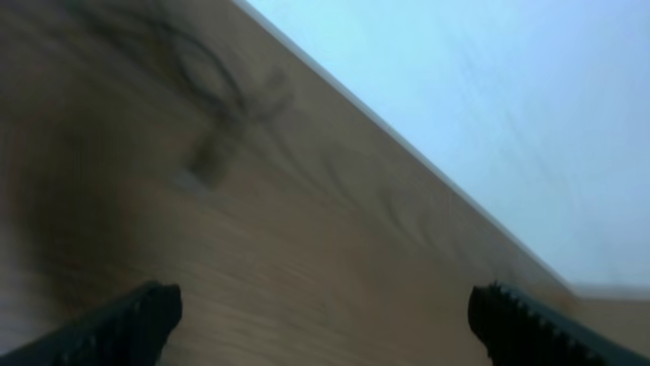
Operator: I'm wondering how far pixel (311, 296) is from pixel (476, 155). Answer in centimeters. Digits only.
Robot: 30.0
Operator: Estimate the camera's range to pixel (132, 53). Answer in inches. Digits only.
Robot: 10.5
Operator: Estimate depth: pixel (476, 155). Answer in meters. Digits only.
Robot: 0.462
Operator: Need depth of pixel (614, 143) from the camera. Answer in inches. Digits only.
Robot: 15.4
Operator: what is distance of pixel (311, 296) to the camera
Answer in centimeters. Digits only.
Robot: 34.4
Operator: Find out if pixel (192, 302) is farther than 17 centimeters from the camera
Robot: Yes
